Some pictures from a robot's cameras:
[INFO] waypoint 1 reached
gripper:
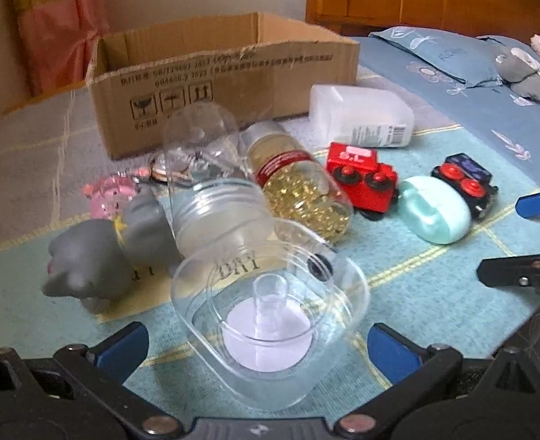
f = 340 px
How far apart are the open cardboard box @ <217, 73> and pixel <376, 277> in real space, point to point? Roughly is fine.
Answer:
It comes to 198 mm.
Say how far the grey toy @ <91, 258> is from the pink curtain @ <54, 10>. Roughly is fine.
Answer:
It's about 774 mm.
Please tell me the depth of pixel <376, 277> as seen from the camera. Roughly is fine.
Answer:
190 mm or so.
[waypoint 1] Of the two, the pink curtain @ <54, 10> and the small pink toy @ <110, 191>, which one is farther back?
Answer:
The pink curtain is further away.
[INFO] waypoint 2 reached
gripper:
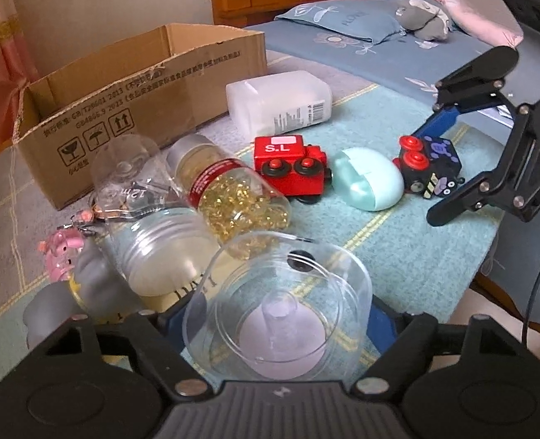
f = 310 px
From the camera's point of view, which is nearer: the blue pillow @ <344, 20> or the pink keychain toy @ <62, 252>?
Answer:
The closer one is the pink keychain toy.
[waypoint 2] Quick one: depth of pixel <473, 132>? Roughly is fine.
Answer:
About 275 mm.
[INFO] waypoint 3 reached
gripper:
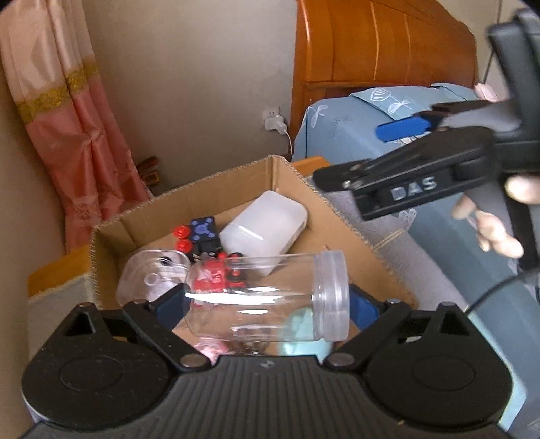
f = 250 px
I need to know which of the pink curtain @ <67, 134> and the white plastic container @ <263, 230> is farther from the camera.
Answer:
It's the pink curtain.
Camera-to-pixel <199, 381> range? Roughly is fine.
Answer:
About 50 mm.
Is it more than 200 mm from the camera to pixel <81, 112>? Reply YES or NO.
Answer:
YES
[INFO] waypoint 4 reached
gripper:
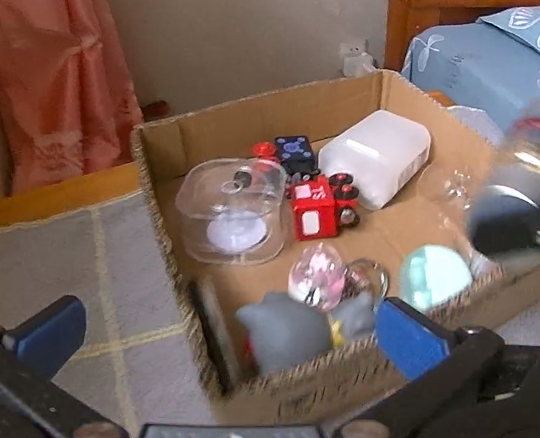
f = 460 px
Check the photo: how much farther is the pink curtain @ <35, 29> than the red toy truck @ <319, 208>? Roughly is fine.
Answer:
Looks like 270 mm.
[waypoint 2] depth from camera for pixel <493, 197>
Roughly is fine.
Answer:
Somewhere near 151 mm.
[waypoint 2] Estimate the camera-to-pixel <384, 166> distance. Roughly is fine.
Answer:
Its depth is about 204 mm.
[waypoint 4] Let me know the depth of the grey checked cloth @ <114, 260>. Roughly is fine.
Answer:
I'd estimate 343 mm.
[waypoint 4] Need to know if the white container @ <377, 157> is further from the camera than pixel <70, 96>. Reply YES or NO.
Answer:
NO
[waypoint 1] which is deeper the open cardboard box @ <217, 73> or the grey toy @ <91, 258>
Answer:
Looks like the open cardboard box.
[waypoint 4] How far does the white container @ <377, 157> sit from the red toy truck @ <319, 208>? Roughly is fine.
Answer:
Looks like 68 mm.
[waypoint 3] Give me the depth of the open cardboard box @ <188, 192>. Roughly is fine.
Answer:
Close to 289 mm.
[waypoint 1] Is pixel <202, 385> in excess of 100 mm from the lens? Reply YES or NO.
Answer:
YES
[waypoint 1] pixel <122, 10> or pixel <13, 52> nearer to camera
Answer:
Pixel <13, 52> is closer to the camera.
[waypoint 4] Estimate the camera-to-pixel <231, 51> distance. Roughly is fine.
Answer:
1080 mm.
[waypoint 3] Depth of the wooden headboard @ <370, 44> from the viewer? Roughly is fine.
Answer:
It's 783 mm away.
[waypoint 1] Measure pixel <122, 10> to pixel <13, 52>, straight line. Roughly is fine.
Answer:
That's roughly 449 mm.
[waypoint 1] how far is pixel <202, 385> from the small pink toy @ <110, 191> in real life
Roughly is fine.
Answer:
That's roughly 137 mm.
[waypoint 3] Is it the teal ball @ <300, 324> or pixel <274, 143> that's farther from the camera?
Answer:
The farther one is pixel <274, 143>.
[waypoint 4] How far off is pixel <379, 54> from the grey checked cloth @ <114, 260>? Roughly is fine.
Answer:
Straight line: 1113 mm.
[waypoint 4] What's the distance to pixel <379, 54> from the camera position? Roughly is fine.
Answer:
It's roughly 1229 mm from the lens.
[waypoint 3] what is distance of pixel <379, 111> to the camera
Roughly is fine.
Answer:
Estimated at 836 mm.
